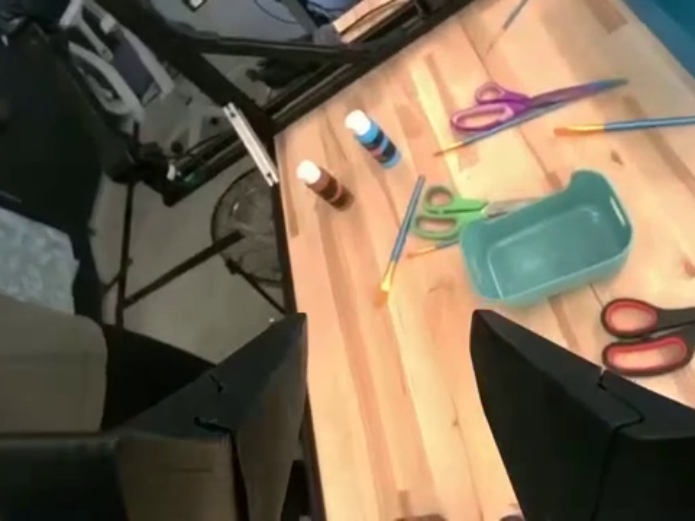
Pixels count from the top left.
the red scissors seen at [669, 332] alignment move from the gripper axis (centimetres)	right: 27.4 and down: 15.6
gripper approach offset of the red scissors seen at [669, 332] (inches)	10.7
